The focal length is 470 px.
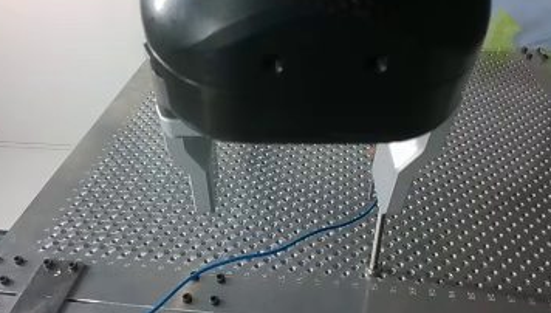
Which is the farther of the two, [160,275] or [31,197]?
[31,197]

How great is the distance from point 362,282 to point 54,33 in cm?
151.2

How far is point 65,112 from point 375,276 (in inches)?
64.20

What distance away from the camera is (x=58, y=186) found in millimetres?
656

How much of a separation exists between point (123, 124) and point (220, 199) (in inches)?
10.51

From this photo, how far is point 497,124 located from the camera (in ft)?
2.517

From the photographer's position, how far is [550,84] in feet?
2.870

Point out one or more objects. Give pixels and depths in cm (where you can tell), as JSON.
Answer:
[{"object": "cable", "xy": [260, 254]}, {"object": "post", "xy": [376, 244], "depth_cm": 49.9}]

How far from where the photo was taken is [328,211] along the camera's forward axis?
606 millimetres

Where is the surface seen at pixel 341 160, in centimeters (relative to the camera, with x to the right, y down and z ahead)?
(9.7, 0.6, 69.6)

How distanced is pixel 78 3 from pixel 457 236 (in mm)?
1437

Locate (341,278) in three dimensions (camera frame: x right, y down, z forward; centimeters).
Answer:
(7.3, 13.4, 51.7)

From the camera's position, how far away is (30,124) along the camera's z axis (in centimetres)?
188.7

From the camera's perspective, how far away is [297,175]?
0.668m

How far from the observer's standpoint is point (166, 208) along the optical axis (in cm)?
61.6

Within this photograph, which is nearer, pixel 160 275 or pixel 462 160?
pixel 160 275

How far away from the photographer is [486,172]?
2.187 feet
